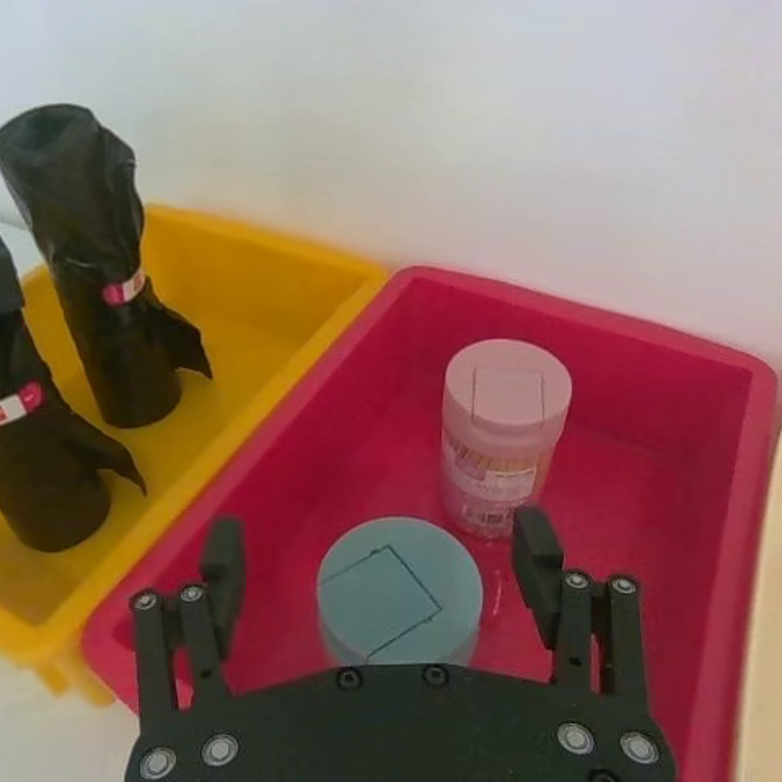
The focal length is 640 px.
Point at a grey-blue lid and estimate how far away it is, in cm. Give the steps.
Pixel: (399, 585)
Edge pixels: (318, 590), (481, 590)
Apparent size = 481 - 318 = 163 px
True size ≈ 4.8 cm
Depth = focal length · true size / apparent size = 640 · 4.8 / 163 = 18.8 cm
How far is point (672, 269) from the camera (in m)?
0.289
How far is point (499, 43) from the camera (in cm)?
26.7
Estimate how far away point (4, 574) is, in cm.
28.9
